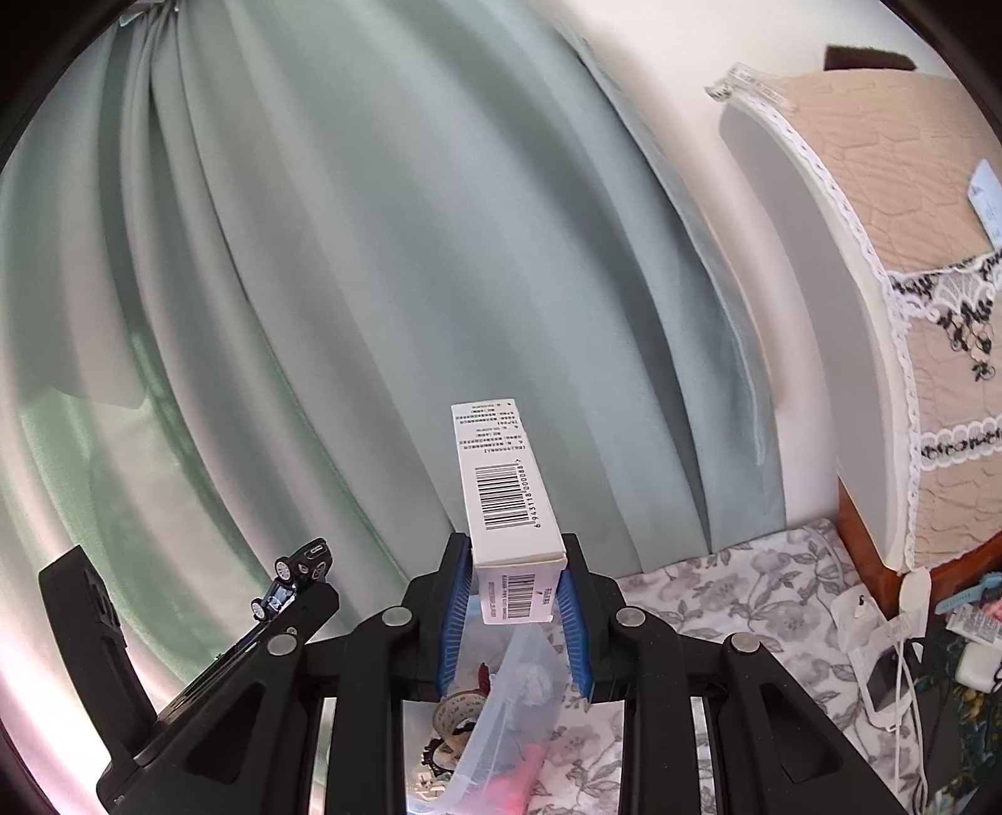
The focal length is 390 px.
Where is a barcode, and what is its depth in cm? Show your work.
Location: (499, 491)
Endpoints: (480, 501), (522, 491)
Size in pixels = sqrt((522 - 480)^2 + (501 - 491)^2) = 43 px
Actual size: about 1.4 cm
Distance = focal length * actual size / size in pixels = 390 * 1.4 / 43 = 12.7 cm
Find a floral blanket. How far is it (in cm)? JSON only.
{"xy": [774, 587], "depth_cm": 40.2}
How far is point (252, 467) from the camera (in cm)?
44.7
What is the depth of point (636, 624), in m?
0.073
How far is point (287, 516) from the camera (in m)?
0.474
